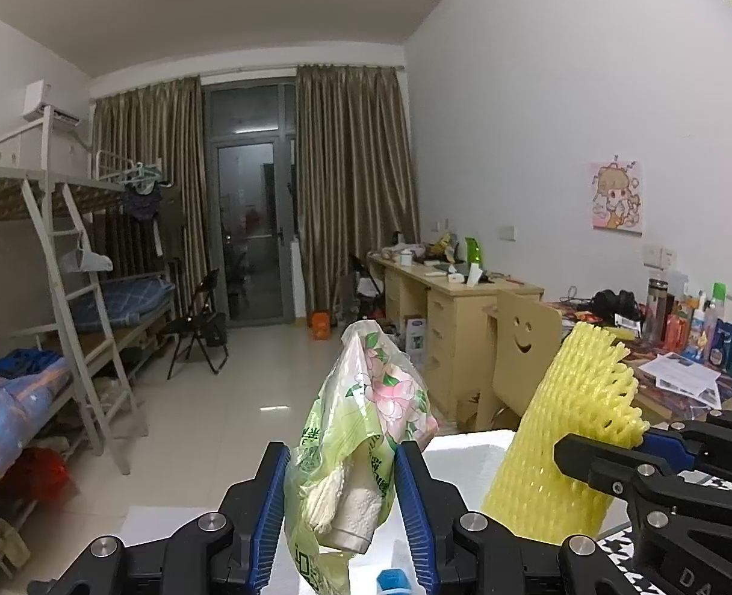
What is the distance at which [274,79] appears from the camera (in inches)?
129.30

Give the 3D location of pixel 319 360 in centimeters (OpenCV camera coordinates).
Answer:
(-35.9, 48.9, 285.0)

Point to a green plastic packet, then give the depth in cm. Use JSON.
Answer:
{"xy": [363, 449], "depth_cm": 10.1}

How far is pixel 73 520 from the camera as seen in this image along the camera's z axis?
99.0cm

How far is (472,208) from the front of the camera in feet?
8.58

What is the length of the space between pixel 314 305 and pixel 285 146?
1675 mm

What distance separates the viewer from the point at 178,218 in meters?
3.12

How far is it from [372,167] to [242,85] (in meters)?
1.64

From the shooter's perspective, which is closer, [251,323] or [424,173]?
[424,173]

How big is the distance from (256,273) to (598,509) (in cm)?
383.6

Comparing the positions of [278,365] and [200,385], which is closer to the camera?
[200,385]

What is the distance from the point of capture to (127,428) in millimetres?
1772

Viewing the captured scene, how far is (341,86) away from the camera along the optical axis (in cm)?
336.3

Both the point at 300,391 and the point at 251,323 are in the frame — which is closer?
the point at 300,391

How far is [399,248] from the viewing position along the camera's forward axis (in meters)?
3.06

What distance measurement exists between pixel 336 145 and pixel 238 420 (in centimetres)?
273.1

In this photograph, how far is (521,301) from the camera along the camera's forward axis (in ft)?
3.75

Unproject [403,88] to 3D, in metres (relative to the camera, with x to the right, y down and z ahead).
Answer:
(0.423, -2.271, 3.533)
